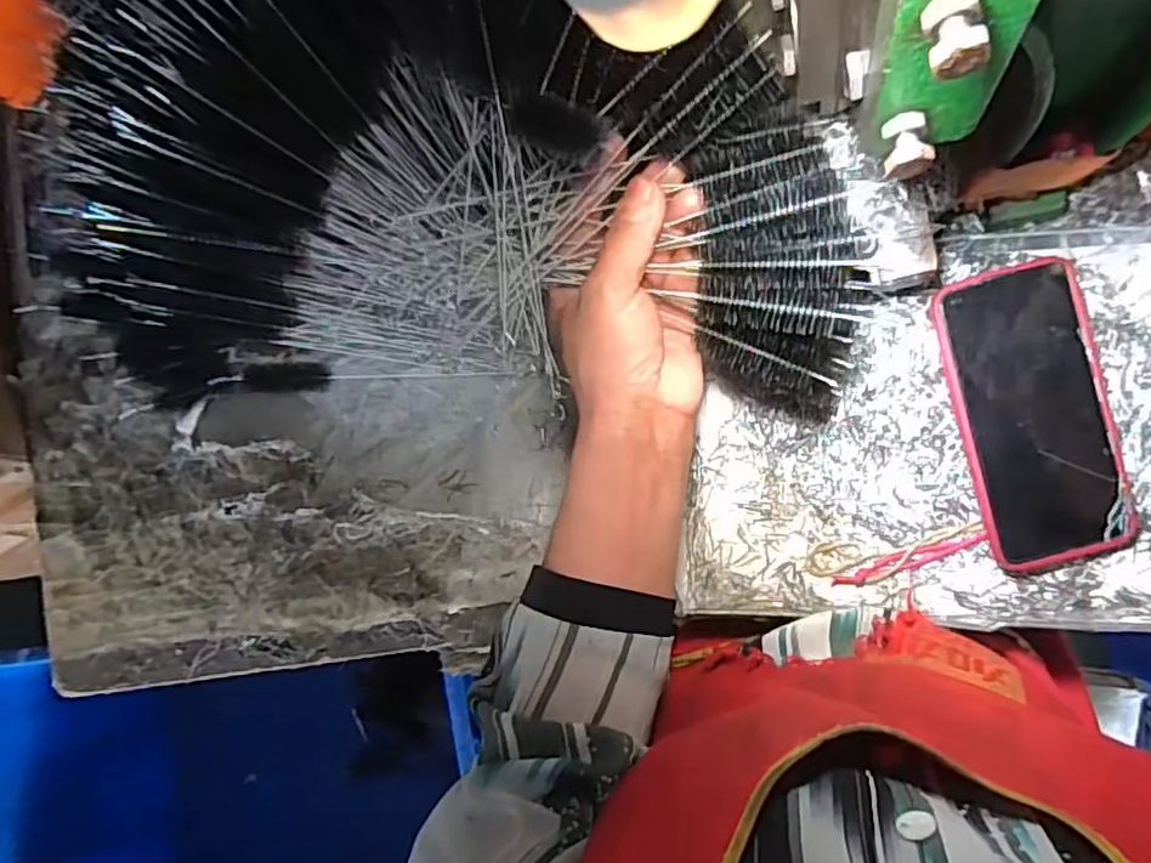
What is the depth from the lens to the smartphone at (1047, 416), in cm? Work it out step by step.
Opposite edges: (997, 270), (1072, 564)
Actual size across the line of sight ≈ 16.6 cm
Apparent size = √((1072 − 997)² + (564 − 270)²) = 303 px
Focal length ≈ 700 px
Distance from the camera = focal length × actual size ÷ apparent size = 700 × 16.6 ÷ 303 = 38.3 cm
